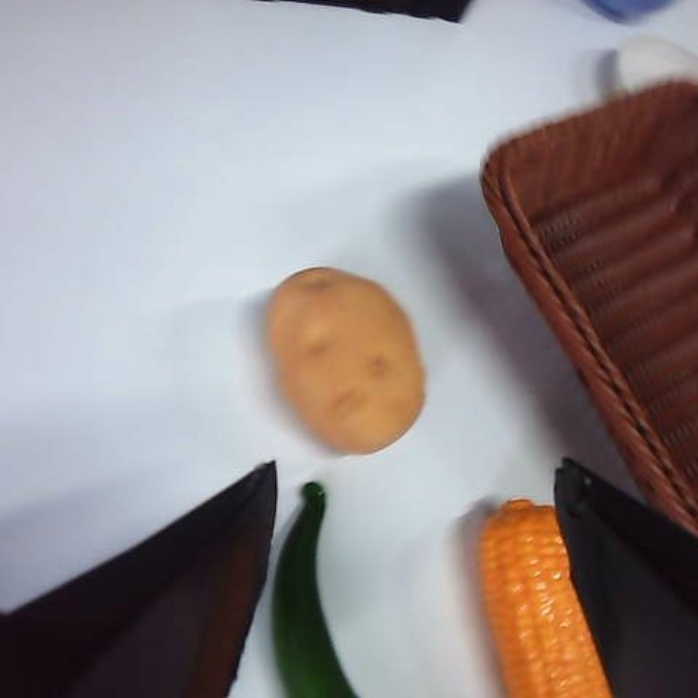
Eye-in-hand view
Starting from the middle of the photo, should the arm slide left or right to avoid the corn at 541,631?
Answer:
left
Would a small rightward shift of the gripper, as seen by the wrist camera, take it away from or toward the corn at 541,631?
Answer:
toward
